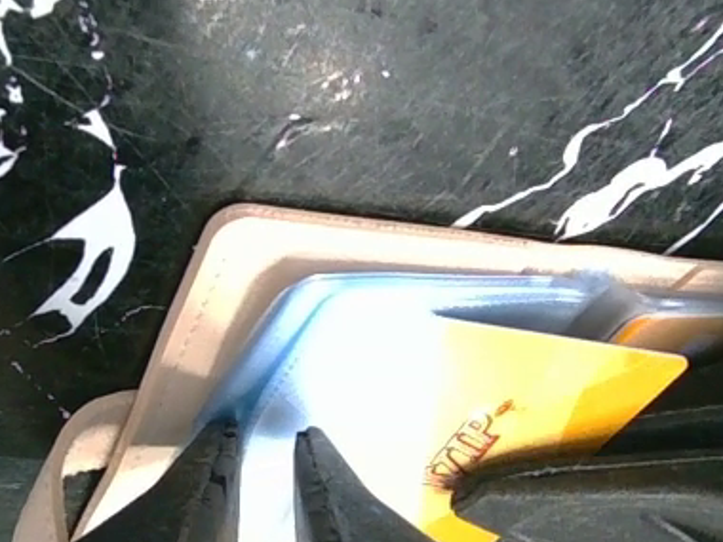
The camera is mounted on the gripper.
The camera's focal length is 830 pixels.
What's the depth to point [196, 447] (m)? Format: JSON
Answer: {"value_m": 0.125}
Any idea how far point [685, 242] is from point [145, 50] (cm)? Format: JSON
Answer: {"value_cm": 11.9}
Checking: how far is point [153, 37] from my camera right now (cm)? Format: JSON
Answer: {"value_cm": 9.1}
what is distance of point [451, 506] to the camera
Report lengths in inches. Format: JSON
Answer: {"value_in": 7.1}
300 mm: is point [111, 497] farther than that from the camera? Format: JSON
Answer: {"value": false}
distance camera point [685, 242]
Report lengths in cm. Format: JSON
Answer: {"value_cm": 17.0}
